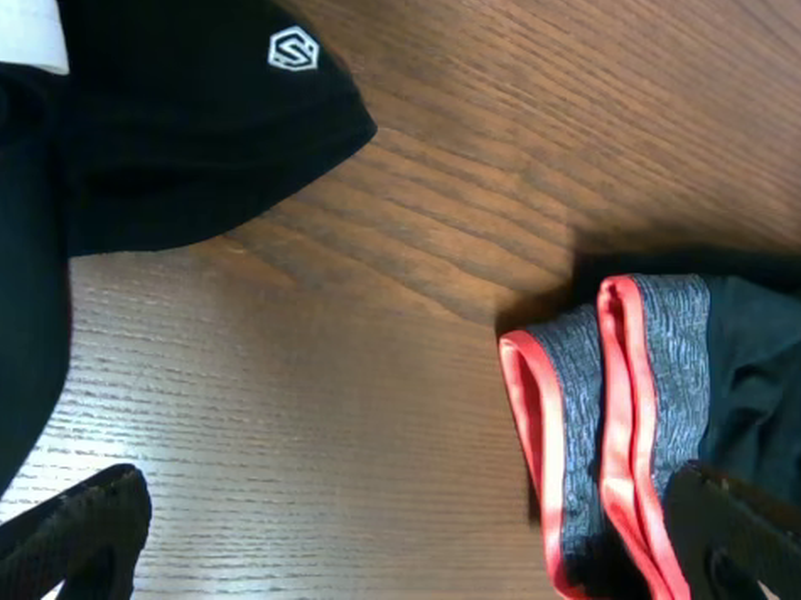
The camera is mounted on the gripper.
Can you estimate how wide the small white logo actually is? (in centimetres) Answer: 1.7
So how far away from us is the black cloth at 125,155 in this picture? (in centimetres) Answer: 16.8
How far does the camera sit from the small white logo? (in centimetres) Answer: 19.2
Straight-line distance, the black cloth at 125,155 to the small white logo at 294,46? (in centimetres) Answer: 6.9
